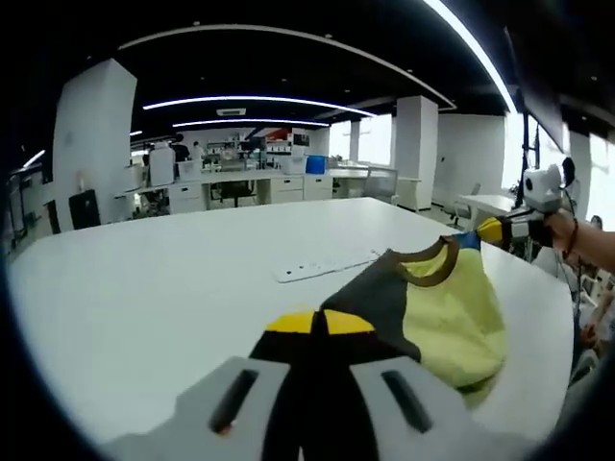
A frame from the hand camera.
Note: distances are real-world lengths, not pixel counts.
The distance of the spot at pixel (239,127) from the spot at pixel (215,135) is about 82 cm.
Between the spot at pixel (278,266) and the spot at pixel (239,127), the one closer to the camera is the spot at pixel (278,266).
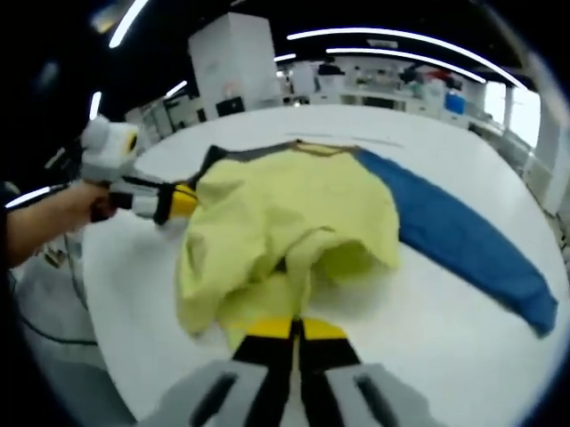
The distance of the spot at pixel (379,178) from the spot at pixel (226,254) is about 21 cm.
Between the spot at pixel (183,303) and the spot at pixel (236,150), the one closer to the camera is the spot at pixel (183,303).
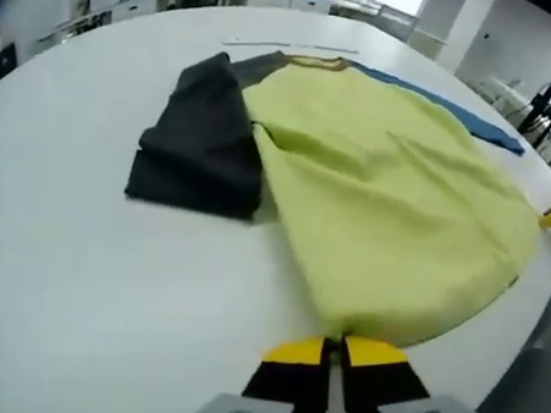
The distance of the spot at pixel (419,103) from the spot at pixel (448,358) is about 36 cm.
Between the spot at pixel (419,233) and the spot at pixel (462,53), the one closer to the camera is the spot at pixel (419,233).
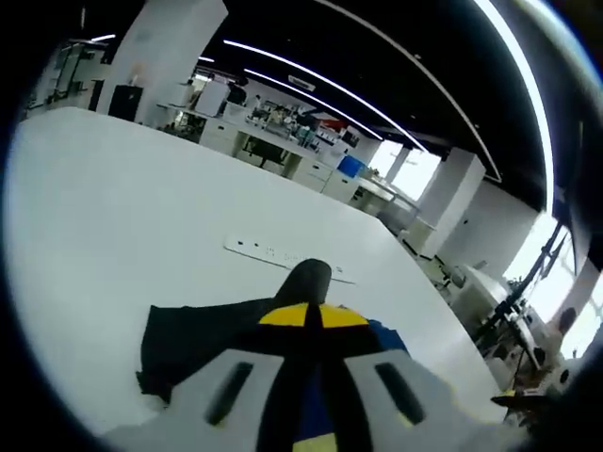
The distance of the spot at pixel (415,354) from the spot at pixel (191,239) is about 48 cm.
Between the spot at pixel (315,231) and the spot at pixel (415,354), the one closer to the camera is the spot at pixel (415,354).
